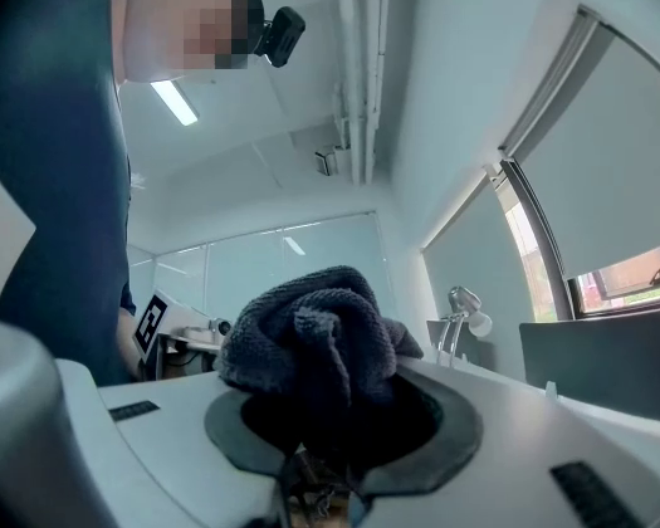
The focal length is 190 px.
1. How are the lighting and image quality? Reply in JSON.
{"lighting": "ceiling light and daylight from the windows", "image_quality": "slightly soft, with wide-angle distortion", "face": "pixelated"}
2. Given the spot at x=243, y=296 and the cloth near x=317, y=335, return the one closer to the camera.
The cloth near x=317, y=335.
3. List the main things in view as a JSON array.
["dark bunched cloth", "person in dark clothing", "black and white marker", "desk lamp", "windows with blinds", "ceiling light", "pipes", "dark panel"]
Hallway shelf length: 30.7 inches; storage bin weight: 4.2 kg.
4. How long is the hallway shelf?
The hallway shelf is 30.7 inches long.
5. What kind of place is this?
An indoor room, like an office
